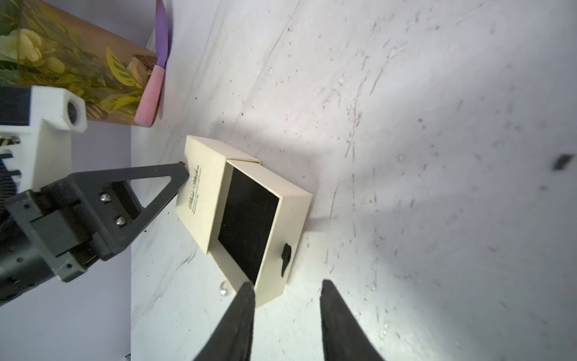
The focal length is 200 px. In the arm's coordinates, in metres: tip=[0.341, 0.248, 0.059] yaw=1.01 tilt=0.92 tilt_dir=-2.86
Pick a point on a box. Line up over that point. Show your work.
Box: at (257, 207)
Going straight down, the gripper lands at: (335, 269)
Offset right in the picture: about -0.047 m
Offset up in the picture: about 0.034 m
Picture right, in the arm's axes = (cos(yaw), sin(yaw)) = (cos(1.01), sin(1.01)) = (0.532, 0.847)
Picture up, in the arm's axes = (-sin(yaw), cos(yaw)) = (-0.847, 0.532)
Move = offset right * picture right + offset up * picture up = -0.047 * (0.532, 0.847) + 0.034 * (-0.847, 0.532) = (-0.054, -0.022) m
Goal = tip + move = (0.341, 0.248) + (-0.054, -0.022) = (0.287, 0.226) m
Length of the move = sqrt((-0.054)^2 + (-0.022)^2) = 0.058 m
Lined up already (within 0.02 m)? 0.058 >= 0.02, so no
